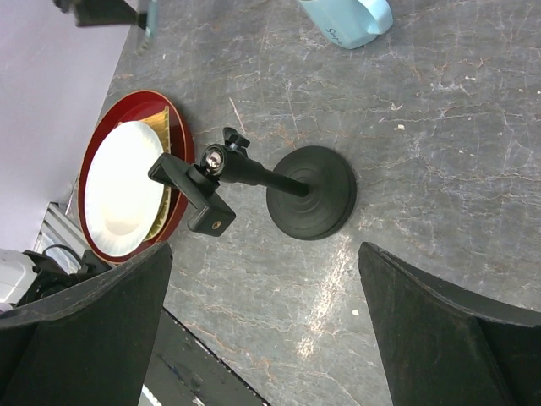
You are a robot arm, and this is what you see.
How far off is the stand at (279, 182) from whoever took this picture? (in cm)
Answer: The stand at (279, 182) sits about 32.5 centimeters away.
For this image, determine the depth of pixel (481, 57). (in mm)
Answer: 319 millimeters from the camera.
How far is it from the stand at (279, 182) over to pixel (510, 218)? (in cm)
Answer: Just about 21.0 centimeters.
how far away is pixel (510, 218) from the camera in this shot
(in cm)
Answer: It's about 28.9 centimeters away.
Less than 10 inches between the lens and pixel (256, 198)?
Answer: no
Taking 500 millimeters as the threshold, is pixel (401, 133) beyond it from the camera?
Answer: no
